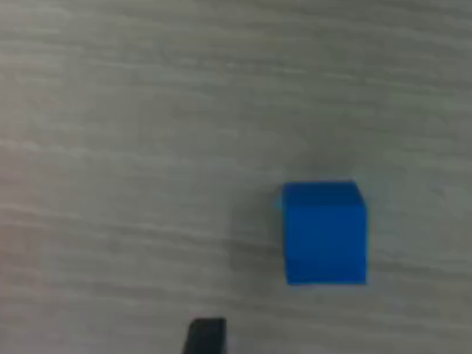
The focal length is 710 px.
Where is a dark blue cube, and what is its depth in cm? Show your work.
Location: (324, 211)
Edge pixels: (325, 182), (325, 282)
Span in the image = 282 - 182 = 100 px
Actual span: about 3.3 cm
Distance = focal length * actual span / span in the image = 710 * 3.3 / 100 = 23.4 cm
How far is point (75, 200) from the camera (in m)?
0.241
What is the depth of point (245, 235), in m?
0.245
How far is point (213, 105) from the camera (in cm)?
23.7
